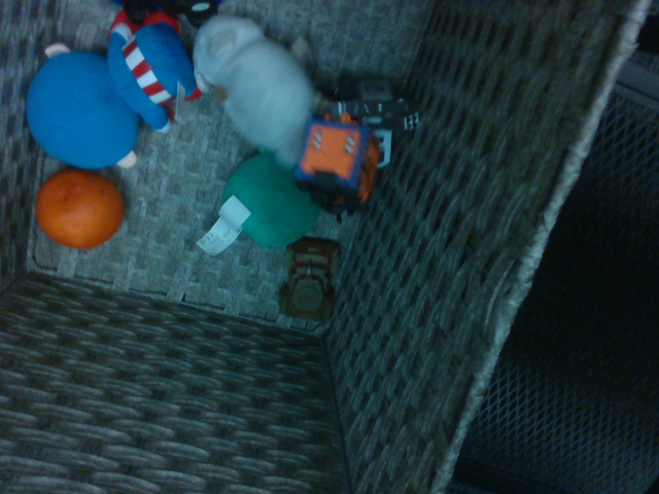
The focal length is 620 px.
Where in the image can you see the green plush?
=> (270,200)
